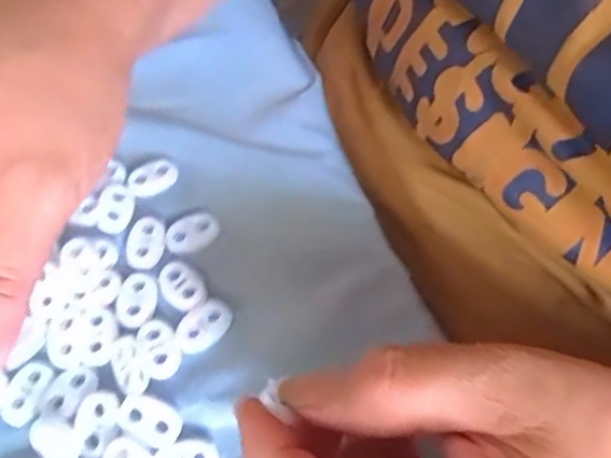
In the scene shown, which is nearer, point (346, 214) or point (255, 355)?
point (255, 355)

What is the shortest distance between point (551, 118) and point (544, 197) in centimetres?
2.7

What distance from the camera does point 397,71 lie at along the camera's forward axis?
0.250 metres

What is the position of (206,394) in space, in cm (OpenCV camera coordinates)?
(-3.6, 6.0, 23.7)

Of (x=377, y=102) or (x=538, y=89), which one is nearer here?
(x=538, y=89)

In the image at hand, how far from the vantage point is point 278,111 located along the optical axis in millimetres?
298

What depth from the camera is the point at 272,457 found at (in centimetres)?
15.5

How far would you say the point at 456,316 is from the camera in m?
0.250

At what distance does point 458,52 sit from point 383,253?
84mm

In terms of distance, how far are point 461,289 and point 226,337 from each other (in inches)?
3.61

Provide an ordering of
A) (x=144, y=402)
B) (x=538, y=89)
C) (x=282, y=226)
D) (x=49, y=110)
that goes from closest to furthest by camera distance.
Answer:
(x=49, y=110) < (x=538, y=89) < (x=144, y=402) < (x=282, y=226)

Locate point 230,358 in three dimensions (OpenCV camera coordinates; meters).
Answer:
(-0.028, 0.048, 0.245)

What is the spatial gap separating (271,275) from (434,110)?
3.59 inches

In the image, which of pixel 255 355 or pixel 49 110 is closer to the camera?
pixel 49 110

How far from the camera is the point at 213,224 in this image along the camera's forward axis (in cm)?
27.0

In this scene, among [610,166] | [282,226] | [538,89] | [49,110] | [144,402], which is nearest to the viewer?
[49,110]

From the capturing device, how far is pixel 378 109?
0.915 feet

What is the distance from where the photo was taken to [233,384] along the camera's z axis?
23.9 centimetres

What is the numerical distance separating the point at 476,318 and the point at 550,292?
0.093 feet

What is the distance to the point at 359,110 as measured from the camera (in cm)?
29.0

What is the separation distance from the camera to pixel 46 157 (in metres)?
0.159

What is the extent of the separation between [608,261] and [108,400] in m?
0.175

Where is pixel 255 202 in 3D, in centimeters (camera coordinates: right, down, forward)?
(-2.1, -1.2, 27.8)
